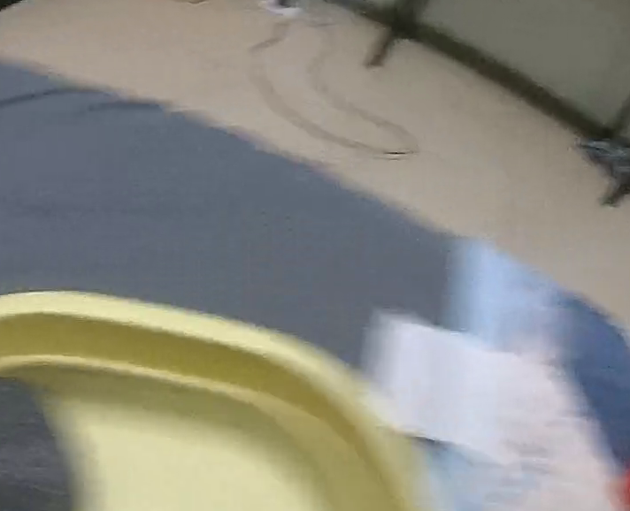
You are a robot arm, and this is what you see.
what is distance between pixel (477, 164) and the yellow tray at (359, 420)
No need to be exact. approx. 1263 mm
From this vantage point, how far off is the yellow tray at (359, 420)? No need to be exact. approx. 219 mm
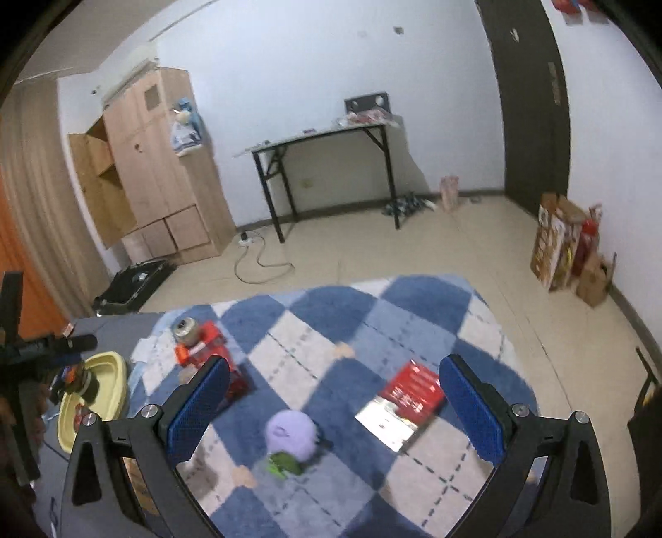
what is distance between the red-and-silver box at (403, 401) and pixel (521, 255)
No need to be exact. approx. 1473 mm
From this vantage point, how far off is the red-and-silver box at (403, 401)? No need to be exact. approx. 252 mm
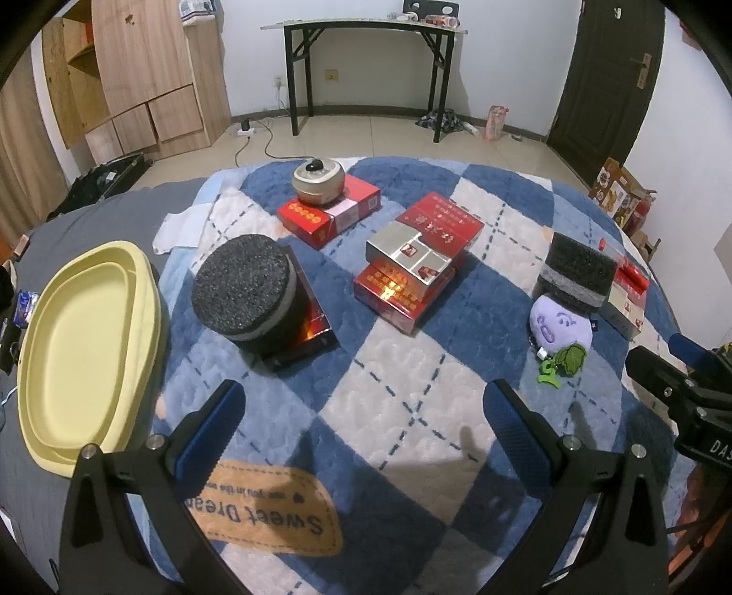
what is distance between the black foam cylinder at (245, 293) and the red box at (328, 215)
No need to be exact. approx. 120 mm
From this vantage point, how far off is the white cloth at (180, 226)? No need to be exact. approx. 268 mm
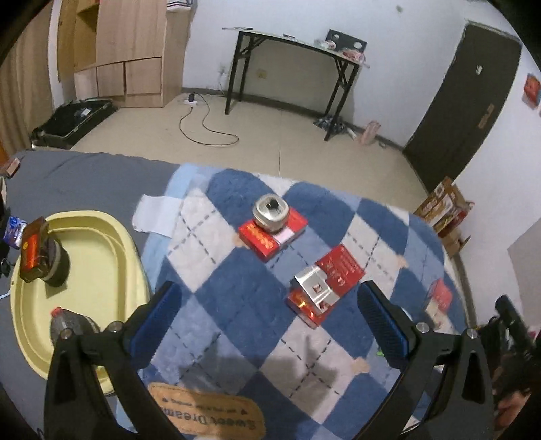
what is distance between the silver tin at (270, 211) and the yellow tub at (97, 291)
No need to be exact. approx. 263 mm
From this vantage point, how far off is pixel (148, 126)? No need to be exact. approx. 1171 mm
